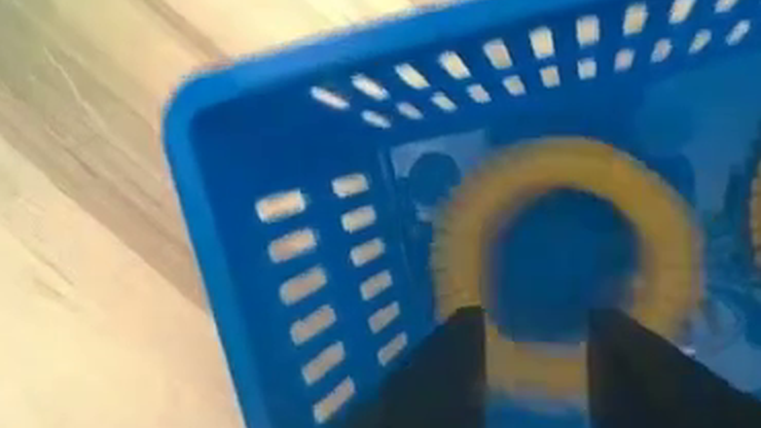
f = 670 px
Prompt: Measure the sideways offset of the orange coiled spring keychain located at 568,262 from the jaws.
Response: 0.4 in right.

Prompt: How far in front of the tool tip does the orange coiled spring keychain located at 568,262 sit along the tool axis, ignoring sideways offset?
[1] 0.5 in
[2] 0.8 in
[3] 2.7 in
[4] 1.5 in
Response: 4

